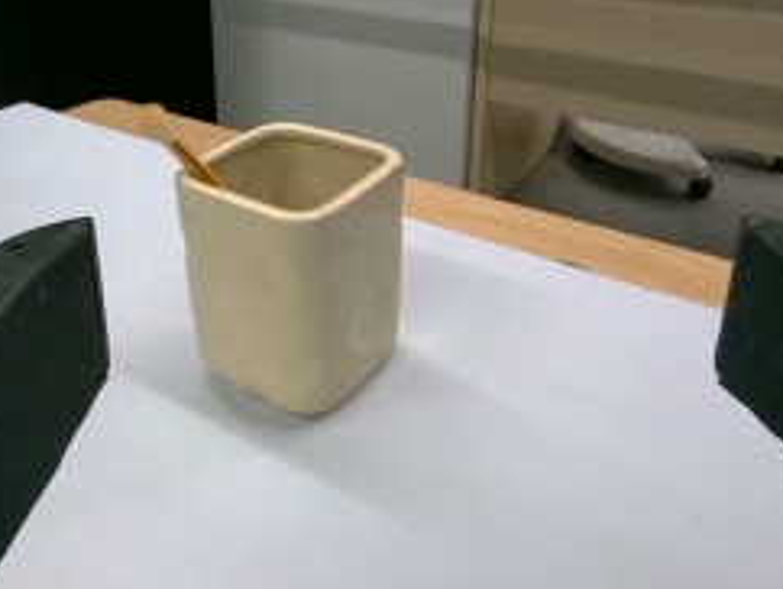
Question: Verify: width of the cup > 40 millimetres?
[a] No
[b] Yes
Answer: b

Question: wondering how long the cup is
[a] 133 millimetres
[b] 82 millimetres
Answer: a

Question: Next, the distance between the makeup brush near column 198, row 166 and the cup near column 292, row 231.
[a] 62 millimetres
[b] 40 millimetres
Answer: a

Question: What's the distance from my viewpoint to the makeup brush?
[a] 636 millimetres
[b] 301 millimetres
Answer: b

